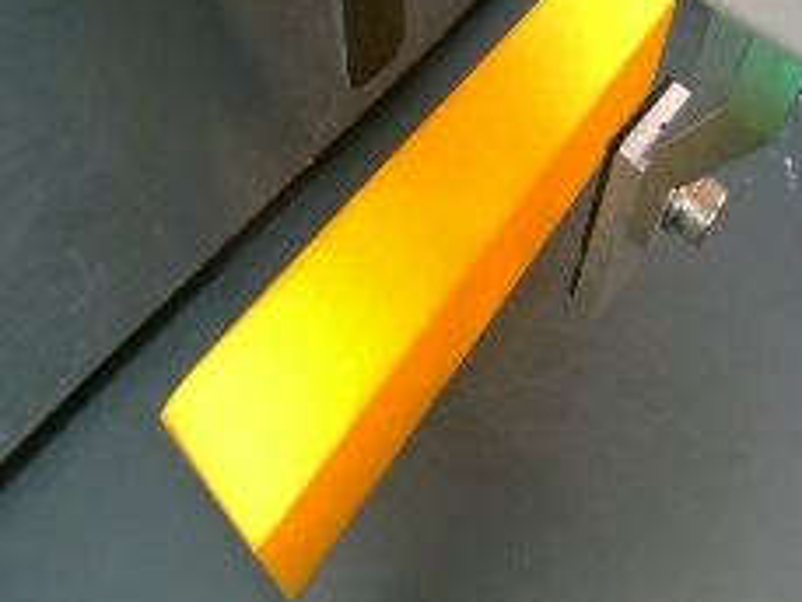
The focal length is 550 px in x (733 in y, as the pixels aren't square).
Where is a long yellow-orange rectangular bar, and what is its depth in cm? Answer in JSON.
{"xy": [313, 393], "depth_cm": 13.0}
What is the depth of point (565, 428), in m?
0.166
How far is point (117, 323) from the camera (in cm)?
16.7
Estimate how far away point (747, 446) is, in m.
0.163
